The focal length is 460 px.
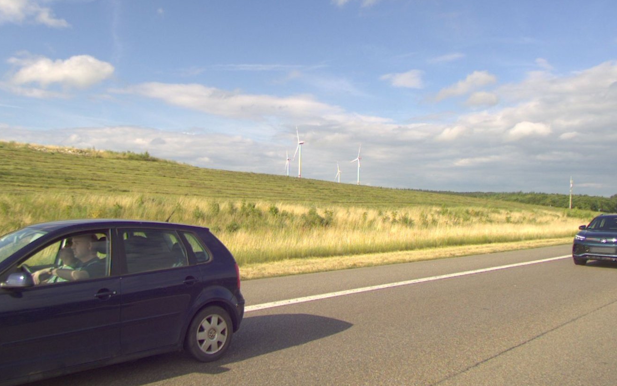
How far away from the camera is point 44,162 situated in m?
49.7

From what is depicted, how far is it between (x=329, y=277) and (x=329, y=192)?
61407 mm

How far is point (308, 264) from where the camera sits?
14.6 metres

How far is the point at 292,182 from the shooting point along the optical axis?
7932cm

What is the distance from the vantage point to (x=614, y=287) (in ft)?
34.8

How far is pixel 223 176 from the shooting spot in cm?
6757

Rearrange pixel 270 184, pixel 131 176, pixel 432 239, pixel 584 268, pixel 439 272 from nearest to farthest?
pixel 439 272
pixel 584 268
pixel 432 239
pixel 131 176
pixel 270 184

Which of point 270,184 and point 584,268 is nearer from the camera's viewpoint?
point 584,268

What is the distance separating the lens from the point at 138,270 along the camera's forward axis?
4.17 metres

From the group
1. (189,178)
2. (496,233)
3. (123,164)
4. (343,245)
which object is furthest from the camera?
(123,164)

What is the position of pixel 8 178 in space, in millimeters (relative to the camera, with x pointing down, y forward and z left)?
(-1140, 35542, 24586)

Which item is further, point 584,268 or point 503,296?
point 584,268

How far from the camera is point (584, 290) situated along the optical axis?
32.6ft

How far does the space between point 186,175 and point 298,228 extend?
31.4m

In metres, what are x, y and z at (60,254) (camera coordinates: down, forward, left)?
(0.49, 3.60, 2.05)

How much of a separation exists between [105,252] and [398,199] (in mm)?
75976

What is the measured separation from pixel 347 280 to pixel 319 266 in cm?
261

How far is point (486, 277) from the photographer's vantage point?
11.8 metres

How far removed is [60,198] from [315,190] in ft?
149

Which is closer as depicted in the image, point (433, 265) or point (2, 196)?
point (433, 265)

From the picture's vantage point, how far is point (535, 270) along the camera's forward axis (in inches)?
534

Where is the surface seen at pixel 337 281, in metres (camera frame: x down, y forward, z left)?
(1.94, 10.61, -0.64)

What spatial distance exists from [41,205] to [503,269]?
81.8ft
